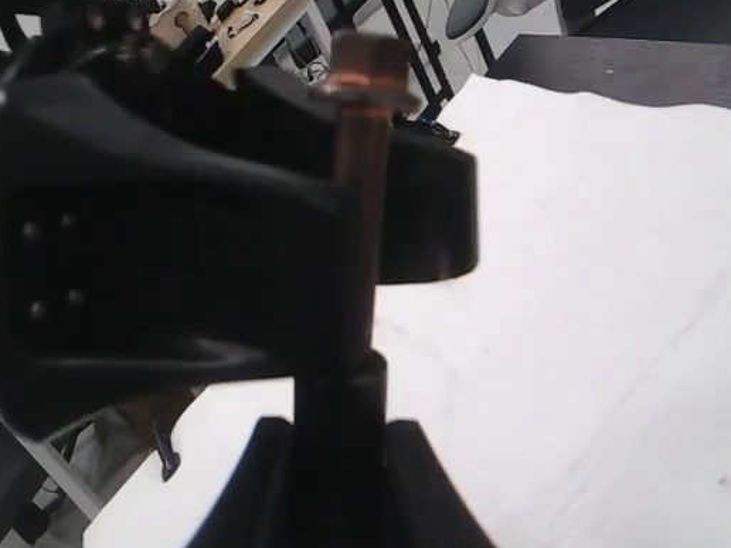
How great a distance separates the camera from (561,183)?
0.546 m

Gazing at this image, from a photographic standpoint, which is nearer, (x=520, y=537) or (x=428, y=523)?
(x=428, y=523)

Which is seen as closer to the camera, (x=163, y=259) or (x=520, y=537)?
(x=163, y=259)

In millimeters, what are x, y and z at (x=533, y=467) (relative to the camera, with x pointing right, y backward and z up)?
(91, -385, -106)

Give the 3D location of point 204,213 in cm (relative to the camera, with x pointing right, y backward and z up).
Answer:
(-2.6, -11.0, 1.0)

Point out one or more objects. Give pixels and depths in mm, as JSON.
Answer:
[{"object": "sleeve", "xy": [339, 530], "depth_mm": 108}, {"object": "bolt", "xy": [356, 204], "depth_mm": 107}]

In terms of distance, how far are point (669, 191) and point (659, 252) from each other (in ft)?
0.183

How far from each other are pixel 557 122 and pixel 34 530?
5.070ft

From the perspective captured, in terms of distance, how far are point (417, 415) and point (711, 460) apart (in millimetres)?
187

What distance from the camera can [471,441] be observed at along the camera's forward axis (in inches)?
16.71

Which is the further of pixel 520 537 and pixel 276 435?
pixel 520 537

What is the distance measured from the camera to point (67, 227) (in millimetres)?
122

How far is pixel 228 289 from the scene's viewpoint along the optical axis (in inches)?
4.54

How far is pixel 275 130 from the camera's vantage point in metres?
0.155

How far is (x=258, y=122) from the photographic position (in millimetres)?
158

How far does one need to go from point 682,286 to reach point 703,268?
0.64 inches

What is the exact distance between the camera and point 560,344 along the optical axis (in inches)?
17.06

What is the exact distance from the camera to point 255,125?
15.9 centimetres
